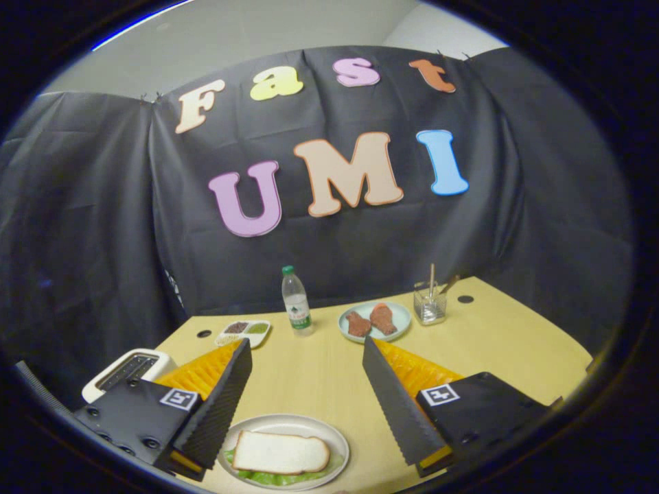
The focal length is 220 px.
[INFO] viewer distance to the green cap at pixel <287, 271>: 59.6cm
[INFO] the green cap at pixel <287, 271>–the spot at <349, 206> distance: 41.0cm
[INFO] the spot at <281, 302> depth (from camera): 92.7cm
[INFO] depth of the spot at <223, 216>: 86.8cm
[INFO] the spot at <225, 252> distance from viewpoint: 89.2cm
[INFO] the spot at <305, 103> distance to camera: 77.7cm
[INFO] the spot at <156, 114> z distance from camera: 72.7cm
